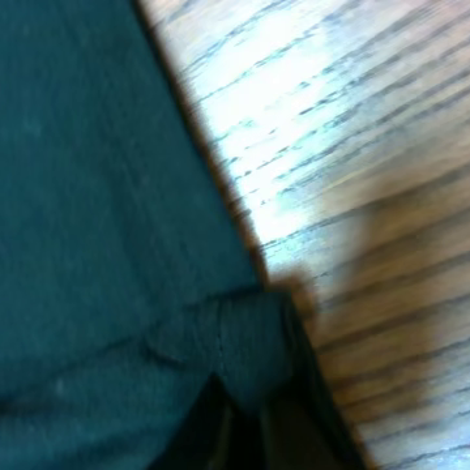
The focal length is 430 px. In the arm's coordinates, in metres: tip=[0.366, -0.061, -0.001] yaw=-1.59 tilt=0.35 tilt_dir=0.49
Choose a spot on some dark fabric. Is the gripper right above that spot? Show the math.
Dark fabric: at (42, 265)
Spot straight below the gripper: (250, 373)
Error right in the picture ≈ -0.054 m
Error up in the picture ≈ 0.025 m
Picture right, in the arm's axes = (cos(yaw), sin(yaw)) = (cos(-1.59), sin(-1.59)) = (-0.019, -1.000)
Picture up, in the arm's axes = (-sin(yaw), cos(yaw)) = (1.000, -0.019)
Move = error right · picture right + error up · picture up = -0.054 · (-0.019, -1.000) + 0.025 · (1.000, -0.019) = (0.026, 0.054) m
Goal = tip + move = (0.366, -0.061) + (0.026, 0.054) = (0.392, -0.007) m
Distance to move = √(0.026² + 0.054²) = 0.060 m
Lined up (within 0.02 m)? 0.060 ≥ 0.02, so no
